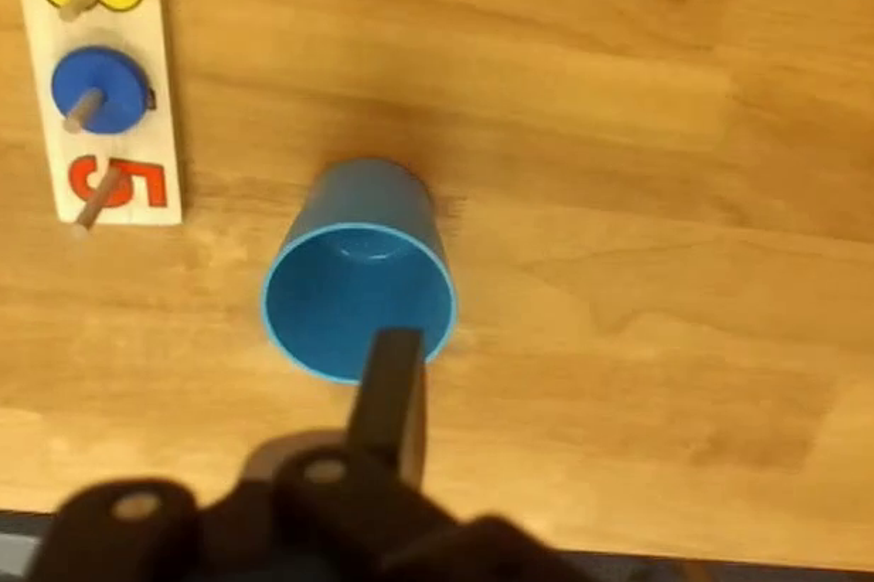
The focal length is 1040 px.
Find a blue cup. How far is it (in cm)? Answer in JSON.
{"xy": [360, 278], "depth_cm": 48.9}
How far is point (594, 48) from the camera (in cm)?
45.6
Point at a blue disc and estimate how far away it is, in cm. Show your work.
Position in the image: (102, 70)
Opposite edges: (51, 90), (148, 90)
Span in pixels = 148 − 51 = 97 px
Physical span ≈ 3.9 cm
Depth = focal length × physical span / span in pixels = 1040 × 3.9 / 97 = 41.8 cm
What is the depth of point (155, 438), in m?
0.548
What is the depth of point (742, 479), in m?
0.589
